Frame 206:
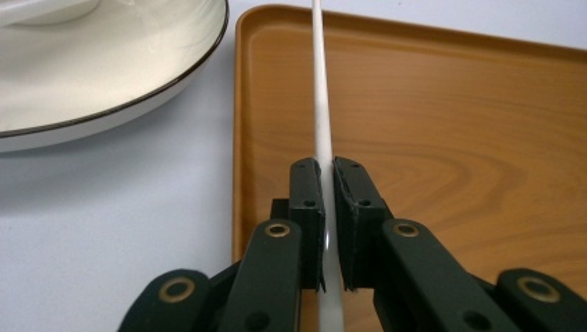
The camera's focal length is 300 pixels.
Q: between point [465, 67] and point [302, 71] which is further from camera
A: Point [465, 67].
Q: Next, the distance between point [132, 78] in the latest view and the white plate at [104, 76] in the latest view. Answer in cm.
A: Approx. 1.2 cm.
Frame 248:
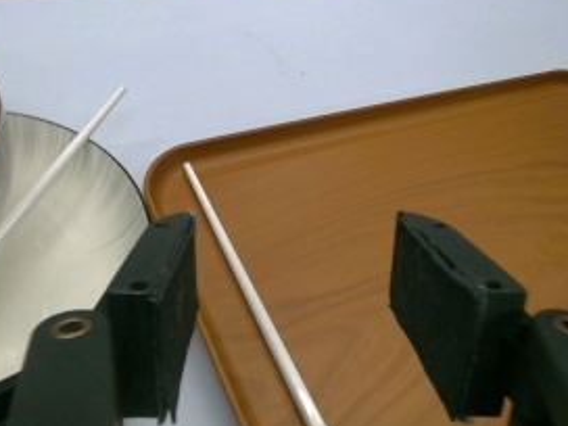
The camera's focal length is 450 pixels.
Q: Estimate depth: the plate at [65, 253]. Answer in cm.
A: Approx. 19.5 cm.
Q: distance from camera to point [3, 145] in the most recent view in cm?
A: Approx. 15.7 cm.
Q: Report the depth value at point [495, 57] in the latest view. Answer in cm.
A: Approx. 40.9 cm.
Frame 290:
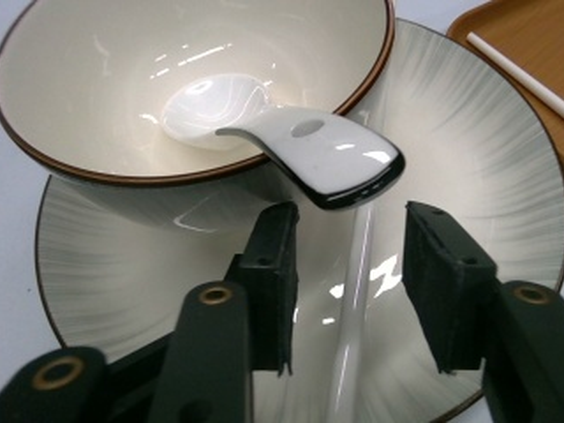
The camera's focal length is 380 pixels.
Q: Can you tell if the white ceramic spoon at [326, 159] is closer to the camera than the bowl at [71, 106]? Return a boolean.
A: True
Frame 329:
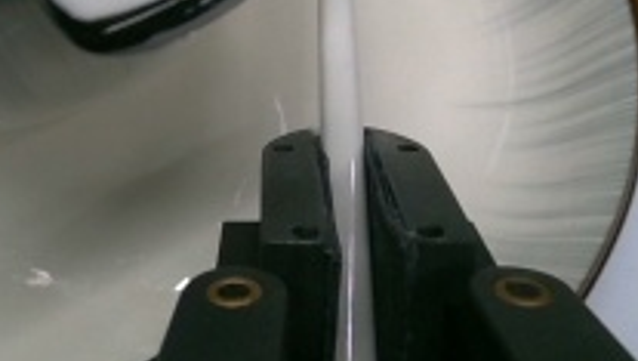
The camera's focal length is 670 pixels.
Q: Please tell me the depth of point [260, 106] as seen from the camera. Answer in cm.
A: Approx. 13.8 cm.
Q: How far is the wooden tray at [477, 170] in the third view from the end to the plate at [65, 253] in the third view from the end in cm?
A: Approx. 24.5 cm.
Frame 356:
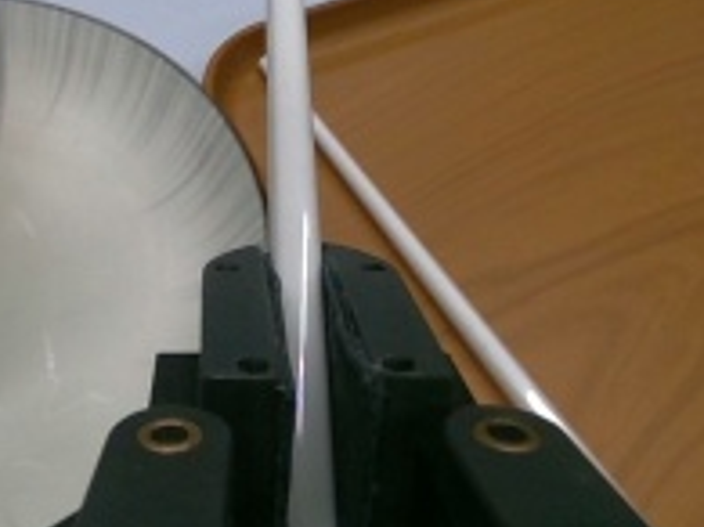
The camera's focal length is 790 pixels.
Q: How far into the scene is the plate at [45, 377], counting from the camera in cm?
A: Approx. 16.7 cm.
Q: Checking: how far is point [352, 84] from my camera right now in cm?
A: Approx. 24.6 cm.
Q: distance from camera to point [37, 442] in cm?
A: Approx. 15.8 cm.
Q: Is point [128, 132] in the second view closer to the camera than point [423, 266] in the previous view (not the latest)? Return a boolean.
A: False
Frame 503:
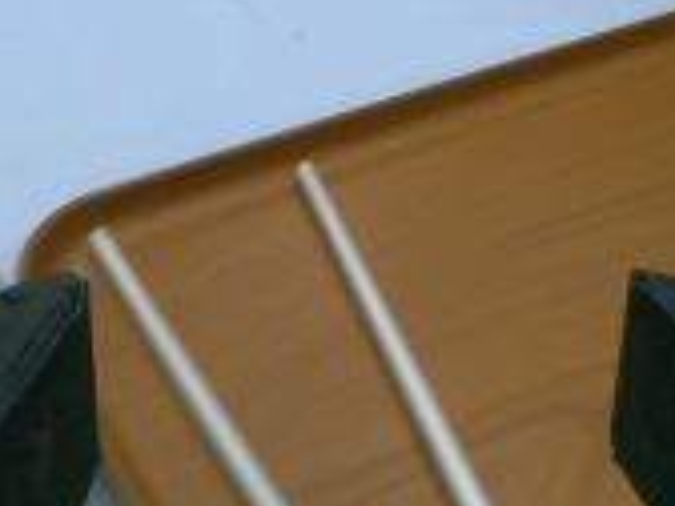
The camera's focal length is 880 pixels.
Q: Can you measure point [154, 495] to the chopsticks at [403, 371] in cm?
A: Approx. 7.2 cm.
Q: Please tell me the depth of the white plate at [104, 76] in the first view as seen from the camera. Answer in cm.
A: Approx. 14.0 cm.
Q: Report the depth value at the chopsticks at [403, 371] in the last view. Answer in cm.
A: Approx. 22.7 cm.
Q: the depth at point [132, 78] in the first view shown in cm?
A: Approx. 14.3 cm.
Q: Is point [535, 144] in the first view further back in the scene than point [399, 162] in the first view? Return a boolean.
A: True
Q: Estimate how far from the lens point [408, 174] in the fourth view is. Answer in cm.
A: Approx. 9.1 cm.
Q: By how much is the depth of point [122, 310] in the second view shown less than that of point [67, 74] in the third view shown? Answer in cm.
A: 6.0 cm.
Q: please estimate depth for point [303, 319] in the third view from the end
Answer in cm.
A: Approx. 7.8 cm.
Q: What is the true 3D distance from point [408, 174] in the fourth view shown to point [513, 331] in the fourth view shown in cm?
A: Approx. 2.9 cm.
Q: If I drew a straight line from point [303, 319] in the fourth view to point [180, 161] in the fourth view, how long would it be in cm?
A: Approx. 6.3 cm.
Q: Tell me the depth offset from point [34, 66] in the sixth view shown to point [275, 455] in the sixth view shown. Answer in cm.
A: Approx. -9.7 cm.
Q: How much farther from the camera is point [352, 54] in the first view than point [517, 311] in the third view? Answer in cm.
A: 14.2 cm.
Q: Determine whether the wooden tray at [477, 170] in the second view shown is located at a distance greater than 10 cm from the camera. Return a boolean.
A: True
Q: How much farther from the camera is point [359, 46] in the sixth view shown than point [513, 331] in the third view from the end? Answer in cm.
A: 27.5 cm.
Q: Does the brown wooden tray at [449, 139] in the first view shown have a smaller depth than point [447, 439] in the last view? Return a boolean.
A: True
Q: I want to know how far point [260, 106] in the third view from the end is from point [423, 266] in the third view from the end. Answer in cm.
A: Approx. 7.0 cm.
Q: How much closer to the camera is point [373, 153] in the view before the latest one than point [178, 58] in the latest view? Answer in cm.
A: 9.0 cm.
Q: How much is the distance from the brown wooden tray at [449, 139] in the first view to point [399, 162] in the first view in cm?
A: Approx. 4.2 cm.
